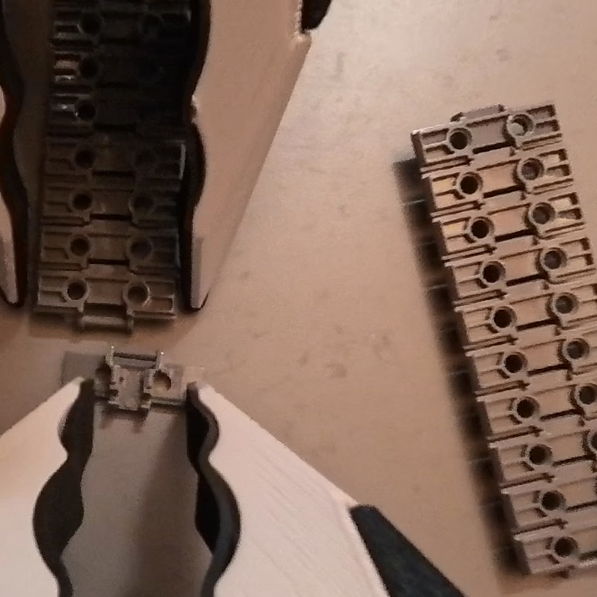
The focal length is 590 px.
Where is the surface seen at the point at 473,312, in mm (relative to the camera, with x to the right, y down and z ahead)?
(43, 8, 175)

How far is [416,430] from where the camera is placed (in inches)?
6.65

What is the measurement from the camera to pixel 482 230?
0.184 m

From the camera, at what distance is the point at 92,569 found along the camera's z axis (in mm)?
139

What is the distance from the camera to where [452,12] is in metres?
0.205

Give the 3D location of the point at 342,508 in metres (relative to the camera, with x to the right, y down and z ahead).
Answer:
(0.007, 0.034, 0.093)

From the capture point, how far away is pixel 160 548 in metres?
0.144

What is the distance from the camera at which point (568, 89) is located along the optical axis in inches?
8.07

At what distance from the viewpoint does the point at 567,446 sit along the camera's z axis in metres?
0.169

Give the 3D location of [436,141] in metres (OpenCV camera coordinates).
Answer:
(0.032, -0.037, 0.186)

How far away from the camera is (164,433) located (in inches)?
6.05

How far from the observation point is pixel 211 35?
0.129 metres
